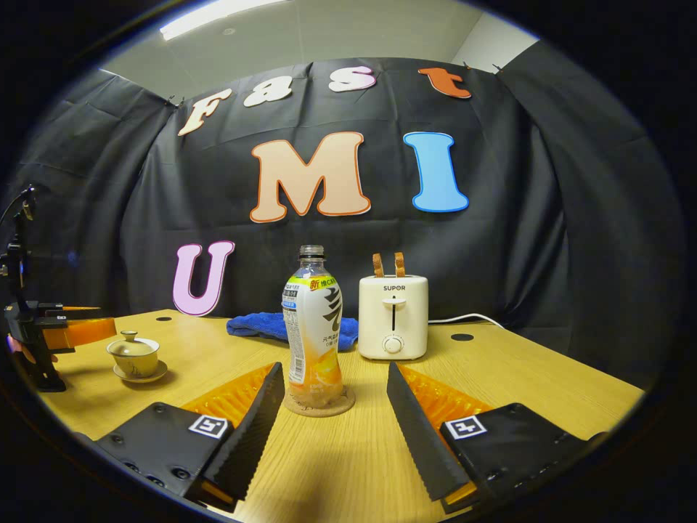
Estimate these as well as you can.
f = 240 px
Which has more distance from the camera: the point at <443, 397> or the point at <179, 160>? The point at <179, 160>
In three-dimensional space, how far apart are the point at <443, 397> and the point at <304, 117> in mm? 893 mm
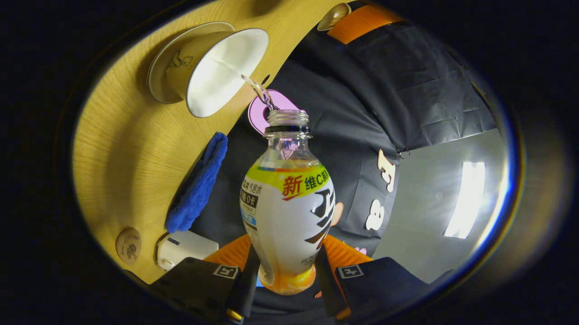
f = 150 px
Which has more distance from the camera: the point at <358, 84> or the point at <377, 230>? The point at <377, 230>
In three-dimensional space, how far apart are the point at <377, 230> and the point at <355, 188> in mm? 503 mm
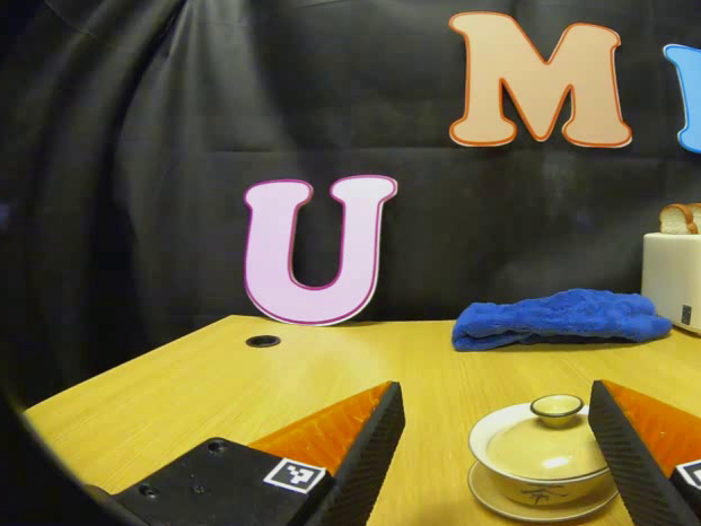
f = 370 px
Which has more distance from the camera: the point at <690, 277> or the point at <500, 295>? The point at <500, 295>
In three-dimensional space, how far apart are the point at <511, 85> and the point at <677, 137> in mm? 375 mm
